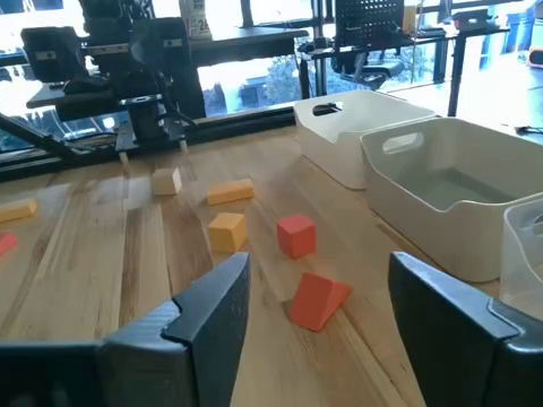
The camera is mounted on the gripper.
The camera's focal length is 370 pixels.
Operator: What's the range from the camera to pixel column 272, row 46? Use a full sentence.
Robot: From where the picture was taken, pixel column 272, row 46 is about 117.4 cm away.
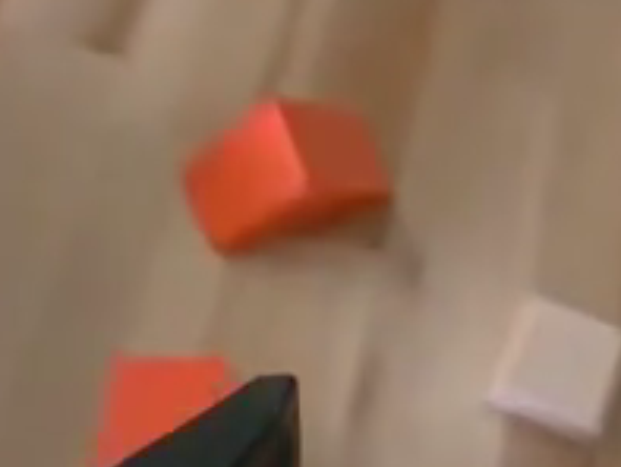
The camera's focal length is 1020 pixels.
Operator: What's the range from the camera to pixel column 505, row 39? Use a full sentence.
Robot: From where the picture was taken, pixel column 505, row 39 is about 34.1 cm away.
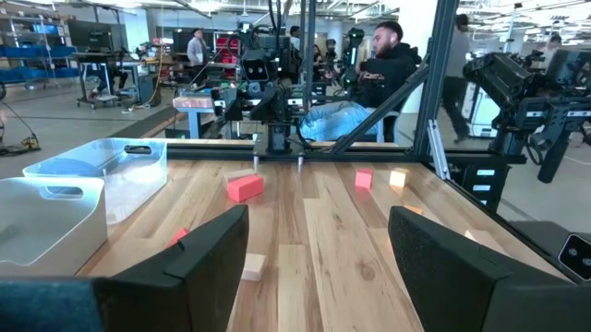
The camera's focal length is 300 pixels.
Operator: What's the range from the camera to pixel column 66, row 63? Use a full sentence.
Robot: From where the picture was taken, pixel column 66, row 63 is about 408.3 cm away.
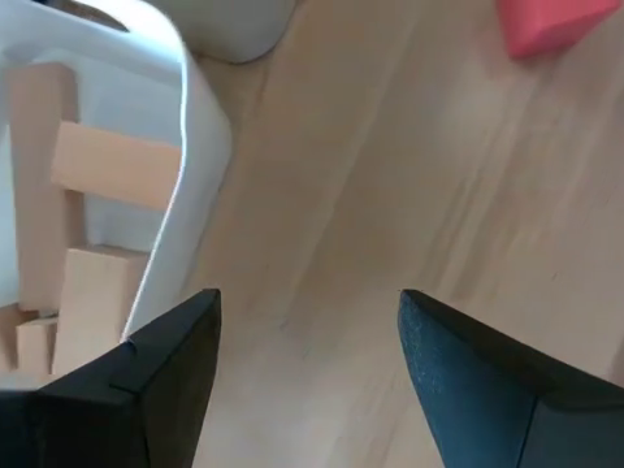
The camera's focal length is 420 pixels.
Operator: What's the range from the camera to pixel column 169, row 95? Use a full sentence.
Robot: From where the picture was taken, pixel column 169, row 95 is about 20.7 cm away.
